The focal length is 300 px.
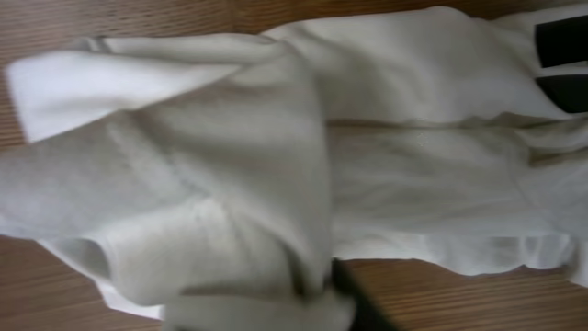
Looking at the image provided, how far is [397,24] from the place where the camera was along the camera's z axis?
15.2 centimetres

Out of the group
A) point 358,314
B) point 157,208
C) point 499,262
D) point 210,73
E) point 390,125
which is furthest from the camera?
point 499,262

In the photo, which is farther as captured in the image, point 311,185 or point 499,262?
point 499,262

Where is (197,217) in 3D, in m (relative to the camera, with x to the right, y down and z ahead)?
(-0.035, 0.018, 0.107)

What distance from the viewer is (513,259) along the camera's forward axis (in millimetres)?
202

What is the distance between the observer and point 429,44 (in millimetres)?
157

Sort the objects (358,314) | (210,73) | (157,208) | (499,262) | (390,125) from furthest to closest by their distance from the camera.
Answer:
1. (499,262)
2. (390,125)
3. (210,73)
4. (157,208)
5. (358,314)

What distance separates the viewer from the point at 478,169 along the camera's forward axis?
0.17 meters

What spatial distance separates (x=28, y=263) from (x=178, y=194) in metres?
0.17

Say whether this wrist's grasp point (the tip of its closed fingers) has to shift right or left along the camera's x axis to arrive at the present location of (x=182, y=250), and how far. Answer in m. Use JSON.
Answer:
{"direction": "left", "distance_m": 0.038}

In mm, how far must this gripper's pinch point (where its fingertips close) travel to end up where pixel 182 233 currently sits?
42

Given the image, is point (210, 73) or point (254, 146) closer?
point (254, 146)

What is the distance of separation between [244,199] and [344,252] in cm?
12.0

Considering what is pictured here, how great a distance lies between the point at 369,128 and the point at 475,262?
0.402 ft

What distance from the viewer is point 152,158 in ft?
0.34

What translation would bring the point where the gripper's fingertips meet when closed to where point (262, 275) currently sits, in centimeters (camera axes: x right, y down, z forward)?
(-0.9, 0.2, 0.2)

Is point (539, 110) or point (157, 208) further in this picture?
point (539, 110)

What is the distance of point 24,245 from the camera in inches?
7.59

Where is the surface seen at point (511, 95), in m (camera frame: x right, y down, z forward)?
(0.113, -0.037, 0.154)

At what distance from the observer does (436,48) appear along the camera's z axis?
0.16m

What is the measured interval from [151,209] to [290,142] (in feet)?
0.19

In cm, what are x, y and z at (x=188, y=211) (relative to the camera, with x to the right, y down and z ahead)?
(-3.8, 1.6, 10.8)

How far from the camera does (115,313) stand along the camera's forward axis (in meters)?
0.22

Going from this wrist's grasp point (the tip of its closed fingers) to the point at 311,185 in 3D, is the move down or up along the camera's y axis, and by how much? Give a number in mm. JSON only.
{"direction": "up", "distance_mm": 27}

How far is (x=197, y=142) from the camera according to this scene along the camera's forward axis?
0.366 ft

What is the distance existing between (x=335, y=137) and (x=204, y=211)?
0.09 metres
